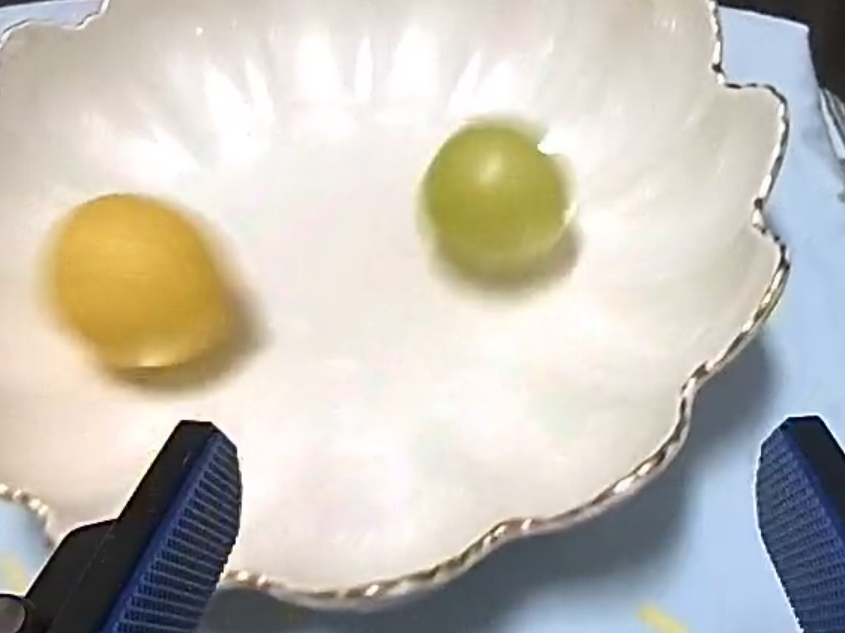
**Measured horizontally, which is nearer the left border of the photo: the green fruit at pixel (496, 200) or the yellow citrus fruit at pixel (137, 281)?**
the yellow citrus fruit

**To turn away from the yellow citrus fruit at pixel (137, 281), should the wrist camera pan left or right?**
right

